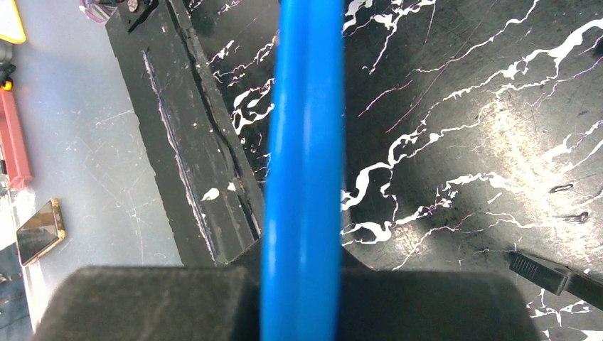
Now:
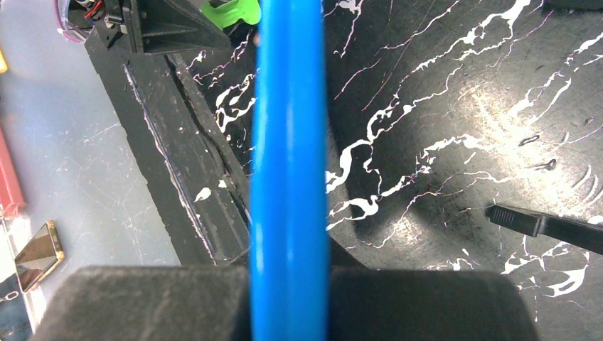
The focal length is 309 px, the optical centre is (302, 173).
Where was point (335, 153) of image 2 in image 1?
[352, 173]
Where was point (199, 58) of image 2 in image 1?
[221, 55]
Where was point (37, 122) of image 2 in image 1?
[50, 98]
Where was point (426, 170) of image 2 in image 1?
[446, 204]
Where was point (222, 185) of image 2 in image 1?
[231, 187]
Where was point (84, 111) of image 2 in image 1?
[99, 93]
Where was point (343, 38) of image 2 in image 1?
[374, 53]
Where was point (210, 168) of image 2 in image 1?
[221, 169]
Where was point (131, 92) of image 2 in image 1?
[148, 81]
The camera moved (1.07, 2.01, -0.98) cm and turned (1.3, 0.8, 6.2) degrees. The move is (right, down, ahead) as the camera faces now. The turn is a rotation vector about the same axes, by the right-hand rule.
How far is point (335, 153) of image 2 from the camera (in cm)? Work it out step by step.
Same point in image 1: (352, 173)
Lens distortion: small
With the camera's turn undone = (352, 173) rotated by (-1.3, -0.8, -6.2) degrees = (348, 175)
Disparity in y = 175 − 153 = 22 px
Pixels from centre = 175 − 173 = 2 px
Depth = (focal length × move down − pixels from centre × move ahead) ÷ disparity = (309 × 2.01 − 2 × (-0.98)) ÷ 22 = (621.09 − (-1.96)) ÷ 22 = 623.05 ÷ 22 = 28.3 cm
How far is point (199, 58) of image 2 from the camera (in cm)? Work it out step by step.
Same point in image 1: (221, 55)
Lens distortion: small
With the camera's turn undone = (221, 55) rotated by (-1.3, -0.8, -6.2) degrees = (205, 72)
Disparity in y = 72 − 58 = 14 px
Pixels from centre = 72 − 173 = -101 px
Depth = (focal length × move down − pixels from centre × move ahead) ÷ disparity = (309 × 2.01 − (-101) × (-0.98)) ÷ 14 = (621.09 − 98.98) ÷ 14 = 522.11 ÷ 14 = 37.3 cm
